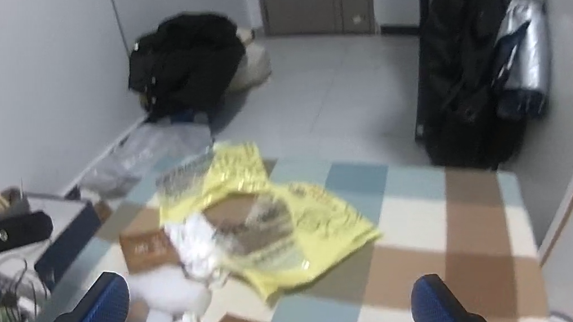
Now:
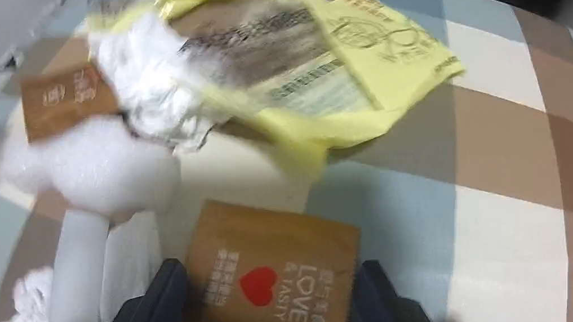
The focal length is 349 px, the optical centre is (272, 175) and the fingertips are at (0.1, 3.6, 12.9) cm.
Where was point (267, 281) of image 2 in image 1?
out of view
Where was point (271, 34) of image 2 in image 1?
[262, 224]
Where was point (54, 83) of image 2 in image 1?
[141, 240]
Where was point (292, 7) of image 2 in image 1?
[276, 206]
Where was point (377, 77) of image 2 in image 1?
[312, 250]
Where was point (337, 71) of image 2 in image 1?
[294, 245]
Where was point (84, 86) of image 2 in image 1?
[159, 245]
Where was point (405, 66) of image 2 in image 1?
[333, 241]
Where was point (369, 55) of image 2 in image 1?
[313, 236]
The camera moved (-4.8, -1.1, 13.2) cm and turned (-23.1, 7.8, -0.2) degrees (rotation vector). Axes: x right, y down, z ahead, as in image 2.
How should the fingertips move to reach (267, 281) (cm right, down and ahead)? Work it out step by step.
Same point in image 1: out of view, so can't triangulate
Depth ≈ 10.9 cm
Right of the camera = (x − centre x) × depth ÷ focal length = (267 − 272) × 10.9 ÷ 349 = -0.2 cm
Down from the camera = (y − centre y) × depth ÷ focal length = (281 − 175) × 10.9 ÷ 349 = 3.3 cm
From the fingertips = (right, down, depth) − fingertips = (-0.2, 3.3, 10.9) − (0.1, 3.6, 12.9) = (-0.3, -0.3, -2.0) cm
Would the fingertips close on that exact spot? yes
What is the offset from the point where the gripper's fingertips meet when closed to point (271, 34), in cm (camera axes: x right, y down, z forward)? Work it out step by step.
Same point in image 1: (262, 224)
Lens distortion: small
Without the rotation = (262, 224) rotated by (23.1, -7.8, 0.2) degrees = (212, 80)
Shift in x = 212 − 271 = -59 px
Pixels from centre = 212 − 272 = -60 px
Depth = (focal length × move right − pixels from centre × move ahead) ÷ shift = (349 × (-4.8) − (-60) × 13.2) ÷ (-59) = (-1675.2 − (-792)) ÷ (-59) = -883.2 ÷ (-59) = 15.0 cm
Right of the camera ≈ 0.0 cm
Down from the camera ≈ -6.5 cm
From the fingertips = (right, down, depth) − fingertips = (0.0, -6.5, 15.0) − (0.1, 3.6, 12.9) = (-0.1, -10.1, 2.1) cm
Would the fingertips close on that exact spot? no
